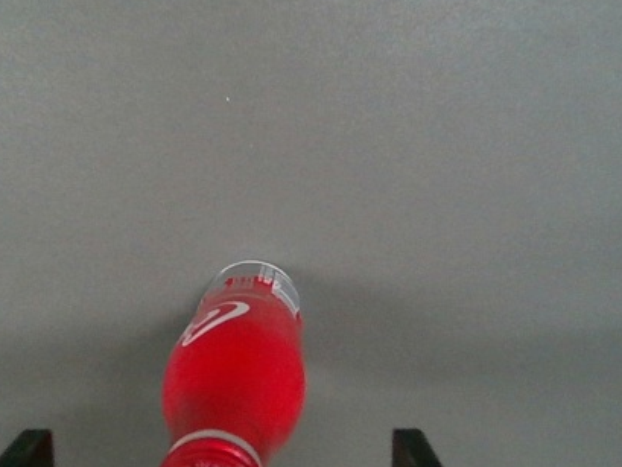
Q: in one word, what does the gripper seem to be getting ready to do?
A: grasping
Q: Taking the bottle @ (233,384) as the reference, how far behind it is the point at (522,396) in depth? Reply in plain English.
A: Close to 16.0 cm.
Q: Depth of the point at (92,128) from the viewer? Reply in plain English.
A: Maybe 29.1 cm.
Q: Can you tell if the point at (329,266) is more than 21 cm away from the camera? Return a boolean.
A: True
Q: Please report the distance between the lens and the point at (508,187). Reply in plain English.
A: 30.8 cm or so.
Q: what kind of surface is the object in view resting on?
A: a plain grey surface
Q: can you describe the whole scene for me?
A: a red bottle with a white swoosh-like mark sits on a plain grey surface, toward the lower left of the view. two dark gripper fingertips poke in at the bottom edge, with the bottle between them. the rest of the surface is empty apart from some soft shadows.
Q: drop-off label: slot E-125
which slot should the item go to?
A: slot E-125
